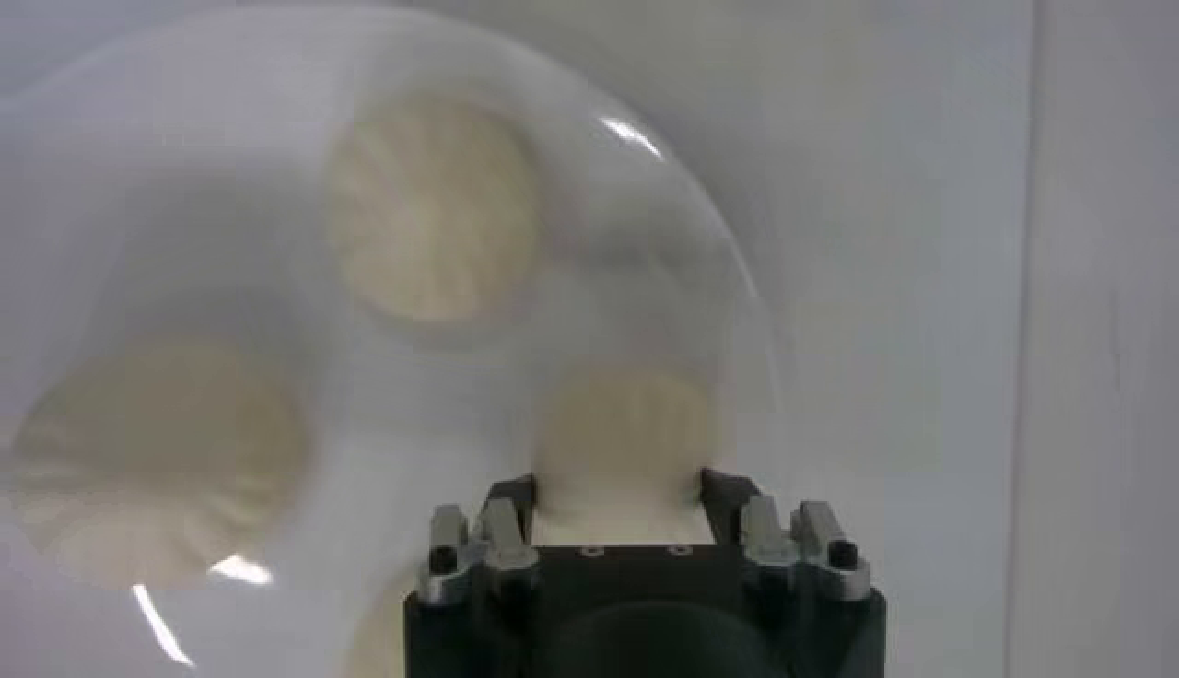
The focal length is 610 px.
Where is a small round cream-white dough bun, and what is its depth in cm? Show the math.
Location: (161, 446)
Edge pixels: (15, 464), (304, 464)
Span in pixels = 304 - 15 = 289 px
Actual span ≈ 10.7 cm
Depth = focal length × actual span / span in pixels = 610 × 10.7 / 289 = 22.6 cm
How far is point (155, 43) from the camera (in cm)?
19.6
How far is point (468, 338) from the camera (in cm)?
24.4
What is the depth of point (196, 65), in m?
0.202
